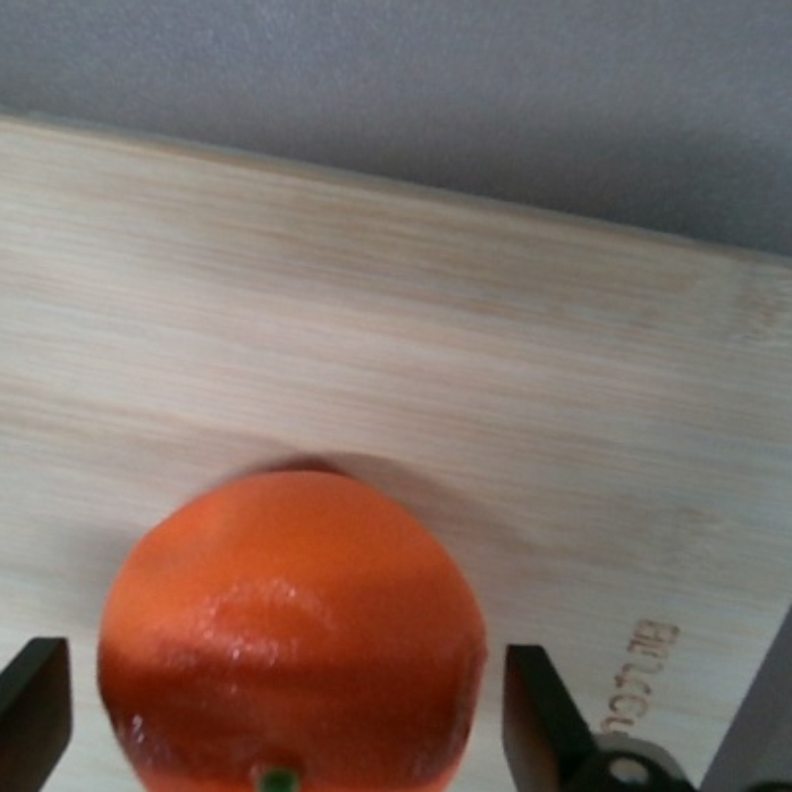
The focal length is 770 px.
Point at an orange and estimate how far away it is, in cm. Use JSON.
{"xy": [293, 652], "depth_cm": 12.7}
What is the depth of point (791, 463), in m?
0.161
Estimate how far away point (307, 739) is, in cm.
12.7
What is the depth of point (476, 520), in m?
0.172
